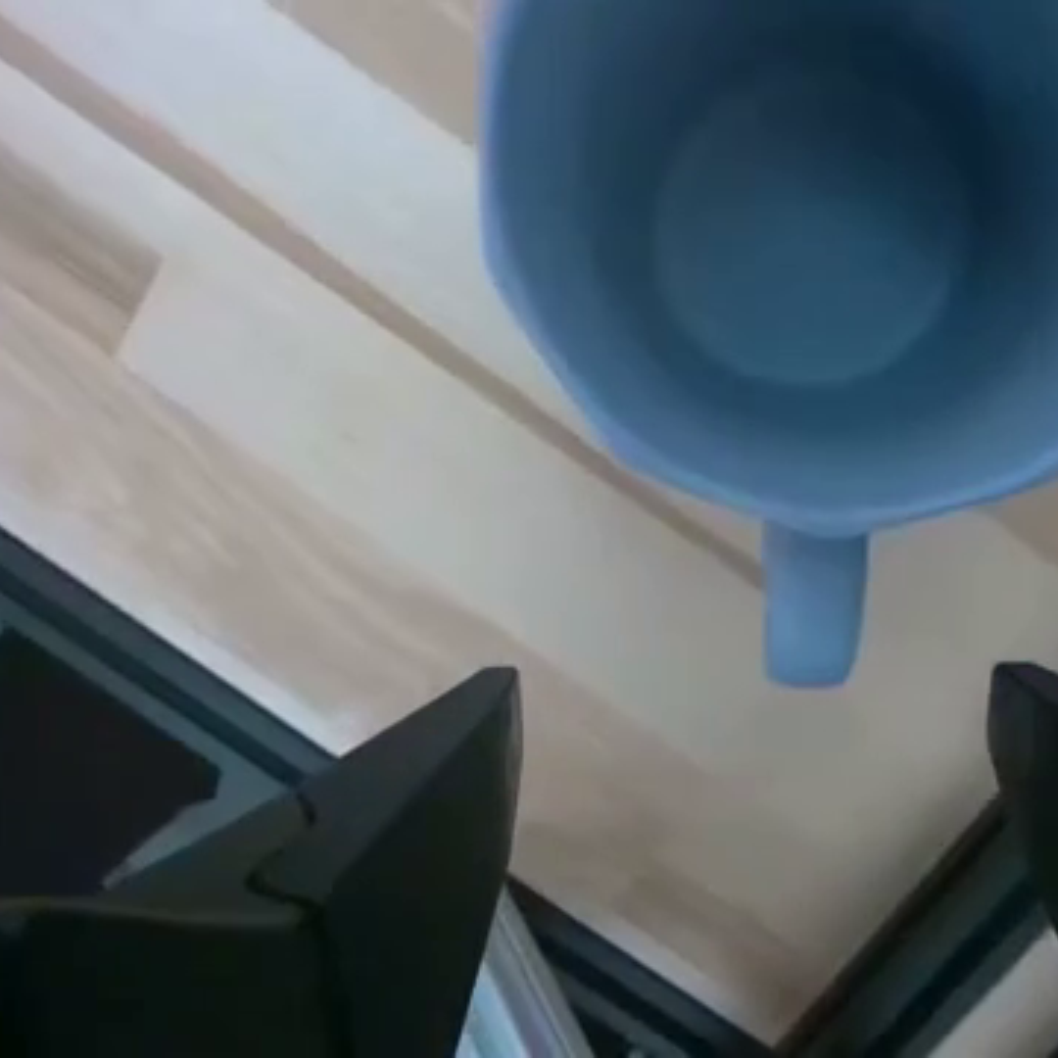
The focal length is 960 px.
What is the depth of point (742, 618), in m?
0.222
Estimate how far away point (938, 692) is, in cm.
22.1
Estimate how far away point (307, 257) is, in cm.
21.4
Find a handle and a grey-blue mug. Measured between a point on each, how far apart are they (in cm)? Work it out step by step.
Handle: pixel (815, 562), depth ~ 12.5 cm
Grey-blue mug: pixel (859, 210), depth ~ 19.7 cm
Gap across the image ~ 7.3 cm
Depth gap = 19.7 - 12.5 = 7.2 cm
Straight-line distance = sqrt(gap across the image**2 + depth gap**2) = sqrt(7.3**2 + 7.2**2) = 10.3 cm
